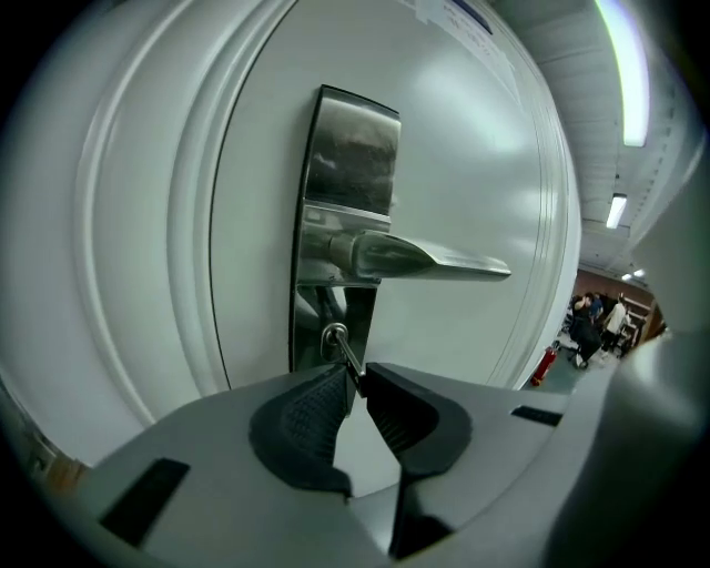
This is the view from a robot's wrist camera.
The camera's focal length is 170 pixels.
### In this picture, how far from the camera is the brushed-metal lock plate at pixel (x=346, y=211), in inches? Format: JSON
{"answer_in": 4.5}

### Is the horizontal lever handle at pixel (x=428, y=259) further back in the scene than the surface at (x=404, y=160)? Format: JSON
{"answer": false}

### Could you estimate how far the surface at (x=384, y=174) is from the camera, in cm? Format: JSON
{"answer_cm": 11.7}

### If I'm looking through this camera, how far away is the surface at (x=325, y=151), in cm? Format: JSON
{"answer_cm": 9.8}

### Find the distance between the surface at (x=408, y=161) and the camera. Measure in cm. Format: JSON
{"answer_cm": 12.8}

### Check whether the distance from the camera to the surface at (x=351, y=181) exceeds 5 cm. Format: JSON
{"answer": true}

